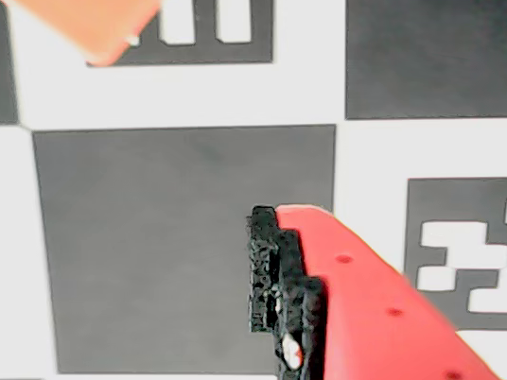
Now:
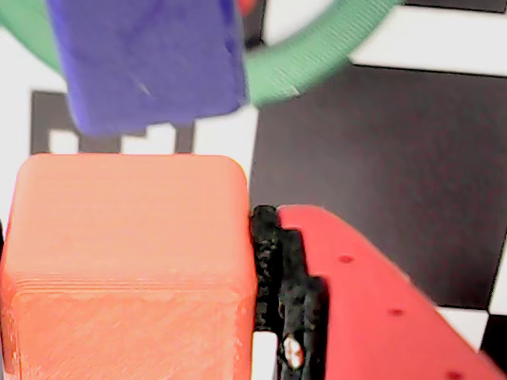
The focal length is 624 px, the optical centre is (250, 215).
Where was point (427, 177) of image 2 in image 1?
out of view
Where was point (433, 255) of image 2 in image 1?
out of view
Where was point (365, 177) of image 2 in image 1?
out of view
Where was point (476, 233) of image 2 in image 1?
out of view
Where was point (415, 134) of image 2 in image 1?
out of view
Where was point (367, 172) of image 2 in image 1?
out of view
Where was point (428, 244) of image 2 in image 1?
out of view
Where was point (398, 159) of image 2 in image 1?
out of view
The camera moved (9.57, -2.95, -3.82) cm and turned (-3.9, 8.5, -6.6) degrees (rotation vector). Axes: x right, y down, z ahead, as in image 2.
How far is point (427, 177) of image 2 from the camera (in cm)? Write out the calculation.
Same point in image 1: out of view, so can't triangulate
Depth by eye: about 14.8 cm
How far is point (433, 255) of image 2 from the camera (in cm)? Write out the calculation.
Same point in image 1: out of view, so can't triangulate
Depth by eye: about 15.8 cm
